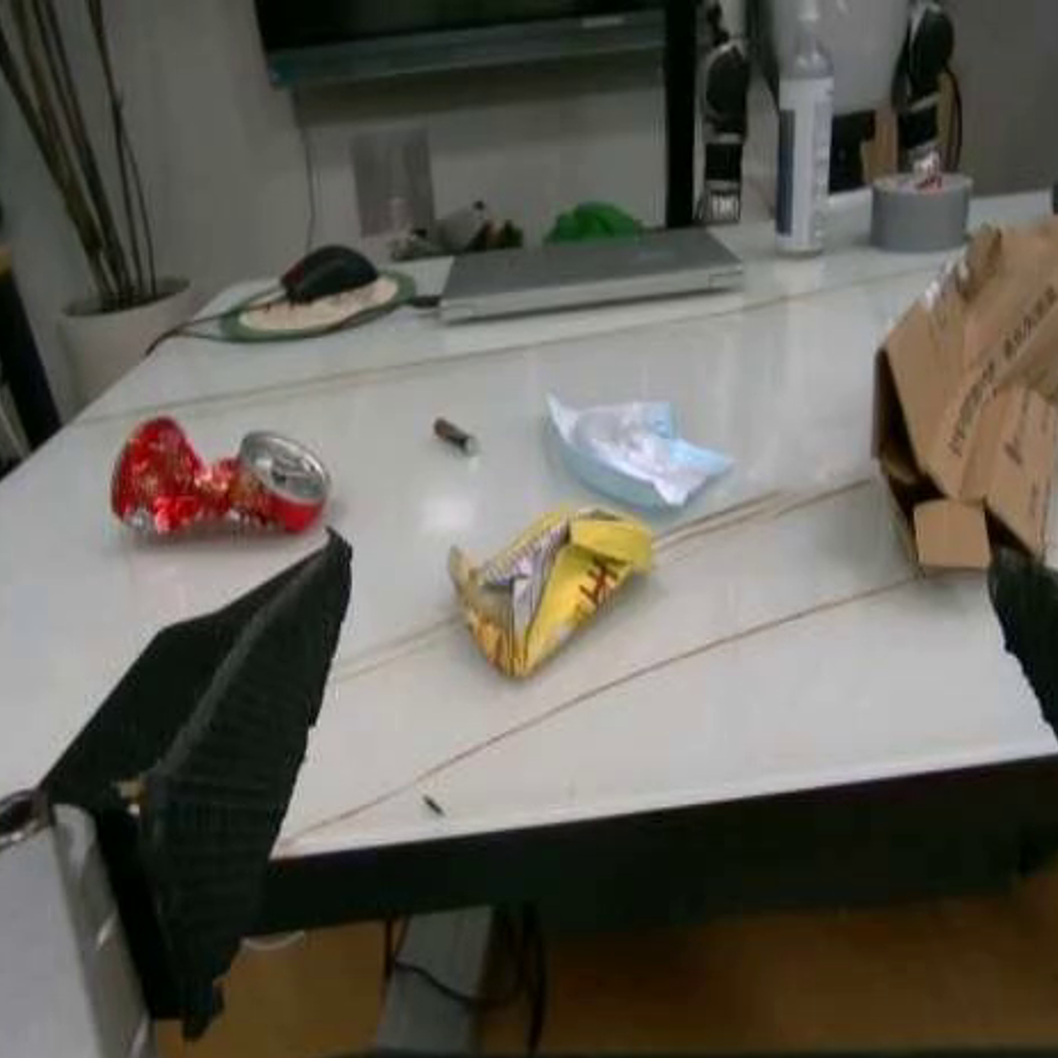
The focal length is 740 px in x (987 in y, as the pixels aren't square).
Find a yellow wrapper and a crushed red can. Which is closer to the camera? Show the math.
Yellow wrapper: at (549, 583), depth ≈ 34.2 cm
Crushed red can: at (220, 481), depth ≈ 45.1 cm
Compare the depths: 34.2 < 45.1
Closer: yellow wrapper
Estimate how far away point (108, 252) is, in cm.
226.6
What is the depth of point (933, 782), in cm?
28.0
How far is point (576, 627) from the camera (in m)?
0.349
